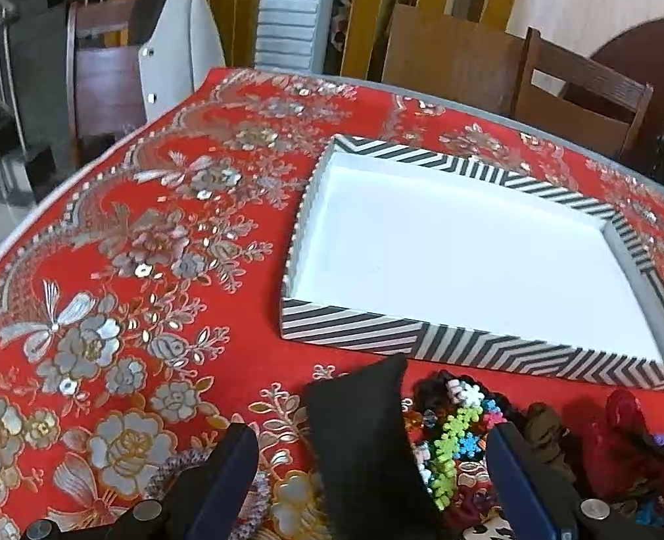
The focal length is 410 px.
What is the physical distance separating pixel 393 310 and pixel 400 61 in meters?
0.954

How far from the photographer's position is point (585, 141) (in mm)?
891

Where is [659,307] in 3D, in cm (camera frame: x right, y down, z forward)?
(30.2, 2.4, 28.4)

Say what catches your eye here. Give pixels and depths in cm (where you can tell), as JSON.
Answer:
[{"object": "wide black band", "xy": [373, 481]}, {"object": "colourful flower-bead bracelet", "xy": [455, 435]}, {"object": "striped tray", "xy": [478, 346], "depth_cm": 22.1}]

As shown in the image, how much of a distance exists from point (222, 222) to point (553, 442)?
285 millimetres

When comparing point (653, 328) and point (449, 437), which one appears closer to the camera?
point (449, 437)

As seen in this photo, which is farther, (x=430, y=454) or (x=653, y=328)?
(x=653, y=328)

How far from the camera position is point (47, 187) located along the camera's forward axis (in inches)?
68.56

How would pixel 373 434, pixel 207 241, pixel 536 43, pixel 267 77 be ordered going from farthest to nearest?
pixel 536 43 → pixel 267 77 → pixel 207 241 → pixel 373 434

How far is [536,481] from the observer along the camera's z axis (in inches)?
2.81

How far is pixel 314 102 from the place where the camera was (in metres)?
0.552

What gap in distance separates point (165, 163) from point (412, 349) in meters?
0.320

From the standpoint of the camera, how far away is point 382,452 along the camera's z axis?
0.520 feet

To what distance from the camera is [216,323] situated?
0.249 m

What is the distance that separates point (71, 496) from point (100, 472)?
2.3 centimetres

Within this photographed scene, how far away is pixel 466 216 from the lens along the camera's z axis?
1.197ft

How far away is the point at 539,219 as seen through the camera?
0.383 meters

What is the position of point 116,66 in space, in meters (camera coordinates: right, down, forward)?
(-0.569, -0.545, 0.855)
